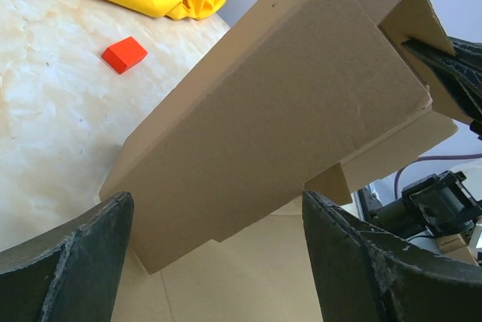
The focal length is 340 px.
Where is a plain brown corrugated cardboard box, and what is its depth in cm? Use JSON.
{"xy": [303, 90], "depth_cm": 14.4}
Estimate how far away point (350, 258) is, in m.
0.090
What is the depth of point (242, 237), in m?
0.308
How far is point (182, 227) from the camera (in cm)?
18.8
